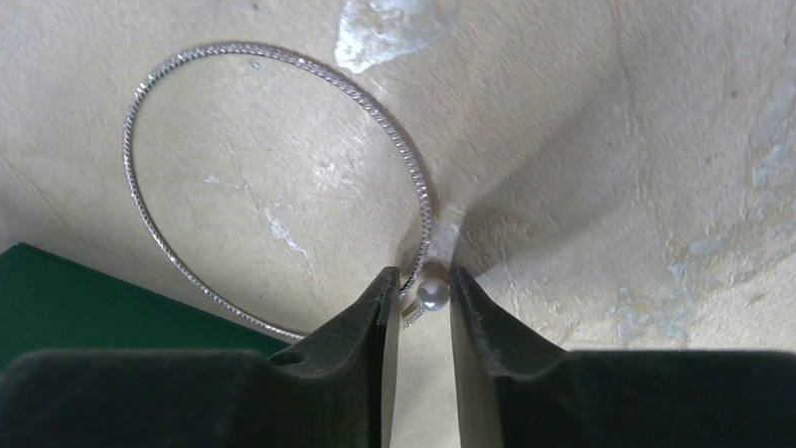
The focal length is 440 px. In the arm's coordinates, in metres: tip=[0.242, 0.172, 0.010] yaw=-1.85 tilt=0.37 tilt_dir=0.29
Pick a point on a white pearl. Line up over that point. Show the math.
White pearl: pixel (434, 289)
Going straight down, the gripper lands at: (424, 274)
Offset right in the image ≈ 0.003 m
Offset up in the image ≈ -0.004 m
Image right, in the arm's axes = (cos(yaw), sin(yaw)) = (cos(-1.85), sin(-1.85)) = (-0.276, -0.961)
Image up, in the arm's axes = (-sin(yaw), cos(yaw)) = (0.961, -0.276)
Move = offset right × image right + offset up × image up = 0.003 × (-0.276, -0.961) + (-0.004) × (0.961, -0.276) = (-0.005, -0.002) m
New position = tip + move = (0.242, 0.172) + (-0.005, -0.002) = (0.237, 0.170) m
Distance to move = √((-0.005)² + (-0.002)²) = 0.005 m
Lined up before the move (within 0.02 m)? 0.005 < 0.02, so yes
